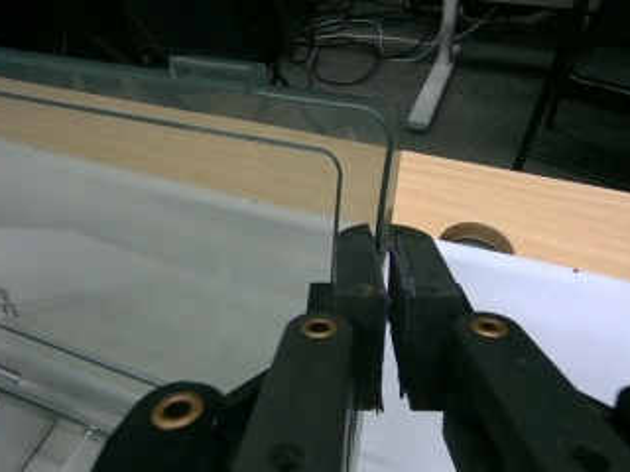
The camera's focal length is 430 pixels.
Please give distance of the surface at <152, 286> from the surface at <617, 195>. Measure in millimeters. 304 mm
what is distance between the surface at <554, 272> and the surface at <504, 413>
Measure in millimeters. 202 mm
Tell me by how much the surface at <605, 179> is farther from the camera than the surface at <46, 311>. Measure in millimeters. 877 mm
what is distance of the surface at <152, 286> to the camera
Measure in millimeters. 184 mm
From the camera, how far is the surface at <554, 272> (millimeters)? 225 mm
How far away does the surface at <617, 195> sit from the point where this was shot (millimeters)? 287 mm
